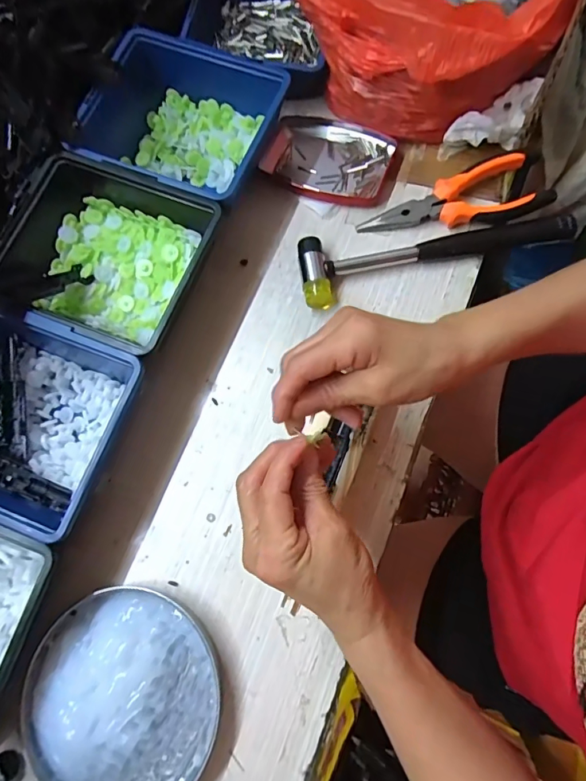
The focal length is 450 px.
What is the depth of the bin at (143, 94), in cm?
42.7
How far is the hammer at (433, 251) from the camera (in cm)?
39.2
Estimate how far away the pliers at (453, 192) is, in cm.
40.3
